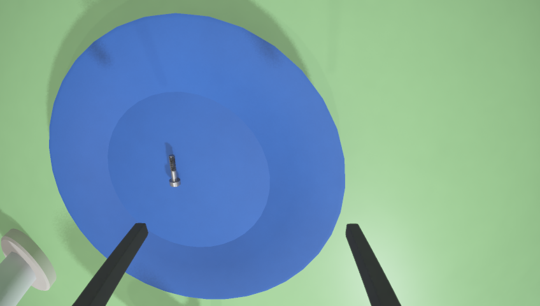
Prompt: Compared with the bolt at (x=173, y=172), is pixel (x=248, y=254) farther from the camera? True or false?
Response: true

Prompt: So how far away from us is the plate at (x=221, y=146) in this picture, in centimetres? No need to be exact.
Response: 16 centimetres

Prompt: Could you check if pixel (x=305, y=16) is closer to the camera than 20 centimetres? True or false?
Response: true

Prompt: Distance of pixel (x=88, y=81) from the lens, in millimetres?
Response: 133 millimetres

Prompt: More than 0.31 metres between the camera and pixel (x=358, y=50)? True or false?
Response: false

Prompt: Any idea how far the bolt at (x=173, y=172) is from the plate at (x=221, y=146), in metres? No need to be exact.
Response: 0.04 metres

